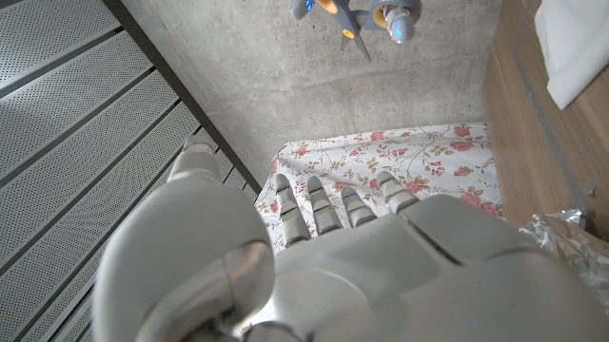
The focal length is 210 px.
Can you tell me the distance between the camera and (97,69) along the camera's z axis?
1035mm

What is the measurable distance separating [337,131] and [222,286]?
120.1 cm

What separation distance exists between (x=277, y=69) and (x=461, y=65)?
0.77m

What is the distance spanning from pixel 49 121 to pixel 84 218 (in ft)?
1.39

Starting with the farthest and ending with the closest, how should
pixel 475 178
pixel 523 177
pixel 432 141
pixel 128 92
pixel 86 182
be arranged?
pixel 128 92 > pixel 86 182 > pixel 432 141 > pixel 475 178 > pixel 523 177

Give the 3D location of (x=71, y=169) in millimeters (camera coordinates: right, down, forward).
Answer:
(-1062, -27, 985)

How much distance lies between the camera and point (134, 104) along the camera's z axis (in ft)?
3.82

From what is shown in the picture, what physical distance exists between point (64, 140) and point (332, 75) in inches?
49.38

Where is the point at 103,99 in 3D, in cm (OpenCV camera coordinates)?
(-98.4, -35.3, 105.9)

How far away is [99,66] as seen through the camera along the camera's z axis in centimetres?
103.9

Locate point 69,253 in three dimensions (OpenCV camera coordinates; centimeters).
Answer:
(-107.4, 33.3, 98.9)

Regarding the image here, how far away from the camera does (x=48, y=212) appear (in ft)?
3.06

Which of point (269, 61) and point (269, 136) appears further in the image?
point (269, 136)

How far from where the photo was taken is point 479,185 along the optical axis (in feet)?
2.12

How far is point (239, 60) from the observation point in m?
1.09

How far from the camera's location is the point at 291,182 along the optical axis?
0.97 m

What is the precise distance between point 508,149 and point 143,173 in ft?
5.19

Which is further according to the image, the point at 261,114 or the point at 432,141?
the point at 261,114

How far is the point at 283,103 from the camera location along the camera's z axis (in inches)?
46.98

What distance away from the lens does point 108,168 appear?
1.09 m

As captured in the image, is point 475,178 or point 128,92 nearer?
point 475,178

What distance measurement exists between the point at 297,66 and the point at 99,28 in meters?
0.98

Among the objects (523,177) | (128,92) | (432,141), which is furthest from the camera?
(128,92)
